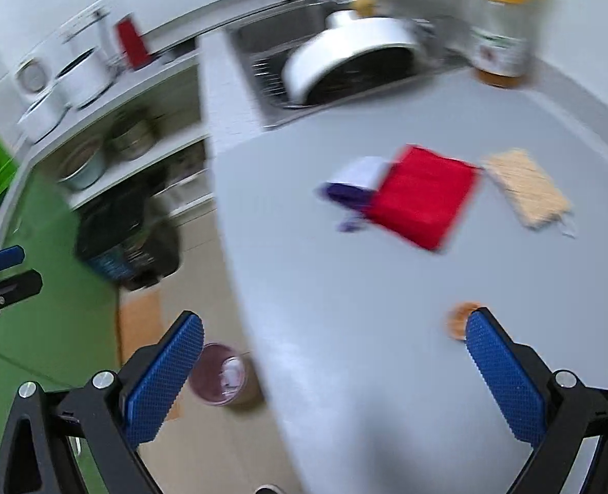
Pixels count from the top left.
- Pick the nearer of the surface at (210, 283) and the surface at (129, 383).
- The surface at (129, 383).
- Depth to the surface at (196, 145), please. A rough figure will do. Say it as you would aloud.
- One hundred fifty-three centimetres.
- i need the depth for the surface at (386, 81)
A rough figure will do. Say it as you would aloud.
- Forty-five centimetres.
- What's the distance to the surface at (175, 255) from the camera position? A rough figure will do. Say it as you would aloud.
- One hundred forty-two centimetres.
- Give the depth of the surface at (300, 333) relative to the camera. A rough figure will do. Say it as you would aloud.
- Twenty-seven centimetres.
- Depth reading at the surface at (241, 236)? A rough figure will do. Say it as you would aloud.
- Thirty-five centimetres.
